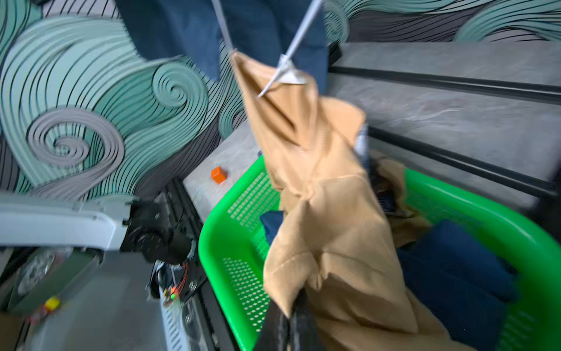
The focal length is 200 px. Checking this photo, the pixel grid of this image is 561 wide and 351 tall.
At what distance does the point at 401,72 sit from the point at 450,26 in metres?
0.171

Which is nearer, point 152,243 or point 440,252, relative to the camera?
point 440,252

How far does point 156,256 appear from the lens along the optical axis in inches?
14.31

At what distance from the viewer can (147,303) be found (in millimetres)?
429

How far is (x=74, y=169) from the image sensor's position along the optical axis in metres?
0.533

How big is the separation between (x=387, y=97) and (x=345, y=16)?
0.387m

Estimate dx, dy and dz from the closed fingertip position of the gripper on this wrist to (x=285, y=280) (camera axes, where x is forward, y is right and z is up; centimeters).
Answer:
(-1.9, -0.1, 1.2)

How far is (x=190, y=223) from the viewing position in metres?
0.510

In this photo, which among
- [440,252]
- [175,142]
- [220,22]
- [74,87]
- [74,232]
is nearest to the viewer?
[440,252]

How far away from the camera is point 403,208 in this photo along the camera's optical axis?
0.235 m

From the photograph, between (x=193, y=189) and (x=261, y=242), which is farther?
(x=193, y=189)

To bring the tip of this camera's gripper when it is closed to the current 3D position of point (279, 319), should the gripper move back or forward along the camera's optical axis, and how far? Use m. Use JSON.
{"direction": "back", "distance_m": 0.026}

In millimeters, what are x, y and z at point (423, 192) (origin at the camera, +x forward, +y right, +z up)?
(231, 161, -21)

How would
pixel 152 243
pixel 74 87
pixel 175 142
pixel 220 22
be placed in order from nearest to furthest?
pixel 220 22 → pixel 152 243 → pixel 74 87 → pixel 175 142

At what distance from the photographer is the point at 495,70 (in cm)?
38.2

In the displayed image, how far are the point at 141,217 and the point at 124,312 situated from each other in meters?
0.260

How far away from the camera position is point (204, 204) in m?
0.540

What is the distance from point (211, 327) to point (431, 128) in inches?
20.63

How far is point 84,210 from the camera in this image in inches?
11.75

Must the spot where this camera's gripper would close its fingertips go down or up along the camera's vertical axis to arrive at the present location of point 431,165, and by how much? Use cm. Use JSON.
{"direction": "up", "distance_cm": 6.3}

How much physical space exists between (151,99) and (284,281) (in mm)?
674

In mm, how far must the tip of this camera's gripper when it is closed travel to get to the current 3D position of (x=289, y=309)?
24

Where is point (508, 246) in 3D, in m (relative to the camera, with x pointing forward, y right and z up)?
(0.182, 0.206, -0.063)

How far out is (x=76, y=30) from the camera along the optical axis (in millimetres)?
441

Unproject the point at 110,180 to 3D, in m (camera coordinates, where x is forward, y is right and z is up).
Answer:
(0.590, -0.527, -0.019)

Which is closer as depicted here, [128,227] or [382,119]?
[128,227]

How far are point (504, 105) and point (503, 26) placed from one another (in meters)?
0.220
